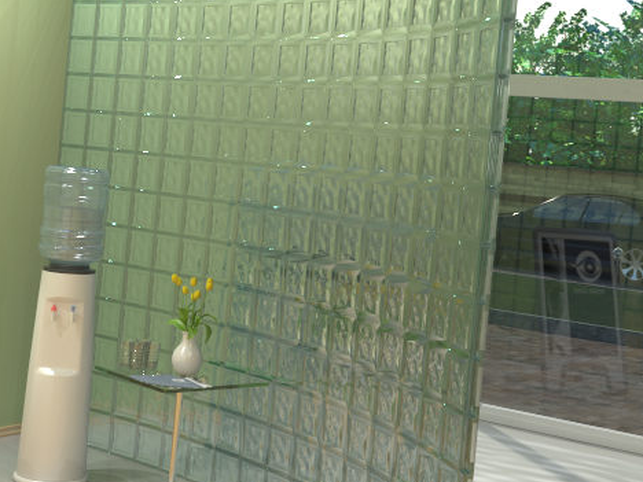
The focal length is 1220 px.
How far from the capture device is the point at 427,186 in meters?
4.73

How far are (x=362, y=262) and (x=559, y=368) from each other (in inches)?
126

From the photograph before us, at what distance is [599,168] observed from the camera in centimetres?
781

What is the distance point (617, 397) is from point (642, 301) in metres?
0.64

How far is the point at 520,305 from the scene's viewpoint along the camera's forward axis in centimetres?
813

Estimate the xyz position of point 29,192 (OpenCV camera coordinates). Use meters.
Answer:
(-1.59, -0.26, 6.66)

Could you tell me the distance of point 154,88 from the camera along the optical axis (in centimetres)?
636

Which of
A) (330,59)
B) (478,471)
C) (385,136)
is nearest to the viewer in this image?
(385,136)

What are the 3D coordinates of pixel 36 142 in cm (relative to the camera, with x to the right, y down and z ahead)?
(-155, -54, 666)

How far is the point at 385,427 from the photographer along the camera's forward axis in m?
4.95

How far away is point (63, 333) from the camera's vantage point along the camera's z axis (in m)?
5.79

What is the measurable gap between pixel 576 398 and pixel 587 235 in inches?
41.7

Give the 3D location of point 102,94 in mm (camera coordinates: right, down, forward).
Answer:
(-1188, -799, 6605)

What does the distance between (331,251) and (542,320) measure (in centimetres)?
305

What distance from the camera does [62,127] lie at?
677cm

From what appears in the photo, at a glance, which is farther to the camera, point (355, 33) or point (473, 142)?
point (355, 33)

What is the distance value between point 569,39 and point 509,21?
381 centimetres

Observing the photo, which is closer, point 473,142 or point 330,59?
point 473,142

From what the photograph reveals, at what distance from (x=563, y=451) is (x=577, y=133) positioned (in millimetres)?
2026

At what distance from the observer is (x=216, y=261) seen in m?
6.04

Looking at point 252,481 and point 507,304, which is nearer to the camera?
point 252,481

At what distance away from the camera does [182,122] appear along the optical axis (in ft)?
20.4

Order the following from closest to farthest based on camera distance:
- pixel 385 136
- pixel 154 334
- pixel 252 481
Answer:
pixel 385 136 → pixel 252 481 → pixel 154 334
